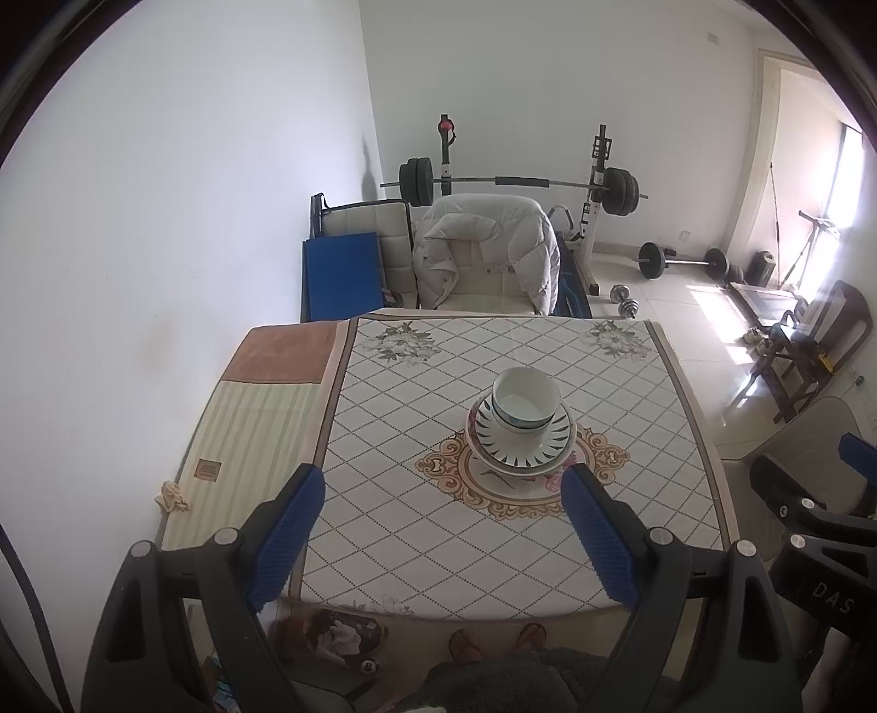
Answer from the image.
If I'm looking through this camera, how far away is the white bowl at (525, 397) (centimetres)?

57.8 cm

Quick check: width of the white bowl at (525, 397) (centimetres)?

11.8 cm

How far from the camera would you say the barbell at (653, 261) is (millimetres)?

2071 mm

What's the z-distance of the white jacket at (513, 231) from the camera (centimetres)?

118.8 cm

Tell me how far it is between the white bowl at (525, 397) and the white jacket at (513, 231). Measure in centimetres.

85.3 cm

